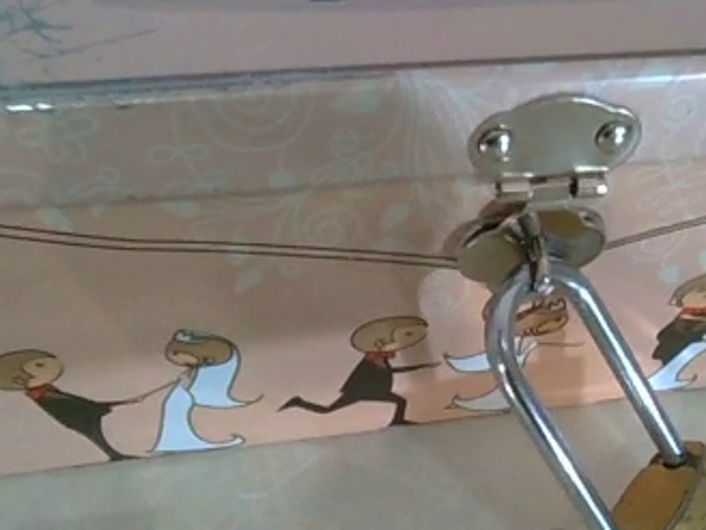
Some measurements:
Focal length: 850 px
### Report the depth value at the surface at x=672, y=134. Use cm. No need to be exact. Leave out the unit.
11

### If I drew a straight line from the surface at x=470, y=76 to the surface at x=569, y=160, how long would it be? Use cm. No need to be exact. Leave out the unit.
2

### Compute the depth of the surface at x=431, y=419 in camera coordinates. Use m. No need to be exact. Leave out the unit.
0.17

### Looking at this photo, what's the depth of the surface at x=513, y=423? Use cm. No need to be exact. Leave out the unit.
17

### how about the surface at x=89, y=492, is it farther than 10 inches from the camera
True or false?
false

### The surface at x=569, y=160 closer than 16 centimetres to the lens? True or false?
true

